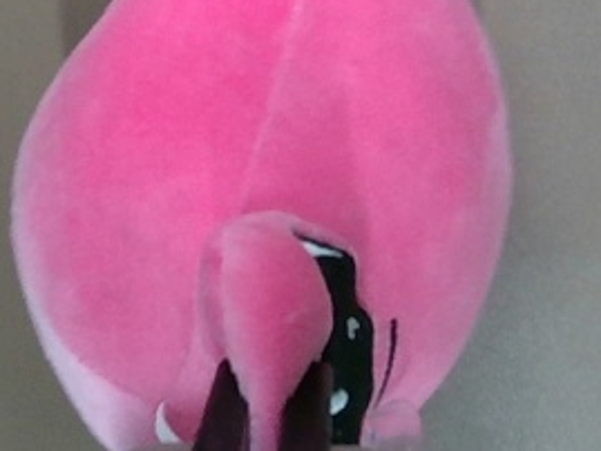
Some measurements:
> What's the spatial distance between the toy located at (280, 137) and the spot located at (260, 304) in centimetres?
5.8
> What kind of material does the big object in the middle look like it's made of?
Soft, plush fabric
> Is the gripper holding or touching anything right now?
Yes, its dark fingers appear to be pinching the pink part that sticks out from the plush toy.
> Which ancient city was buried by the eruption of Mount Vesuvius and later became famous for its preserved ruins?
Pompeii
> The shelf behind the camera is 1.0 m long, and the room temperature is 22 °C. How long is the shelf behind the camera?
The shelf behind the camera is 1.0 m long.
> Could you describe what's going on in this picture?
A large, rounded pink plush toy fills most of the view against a plain grayish-brown background. Near the bottom, a rounded pink piece sticks out in front of a black patch with white marks, and two dark gripper fingers reach in from the lower edge.
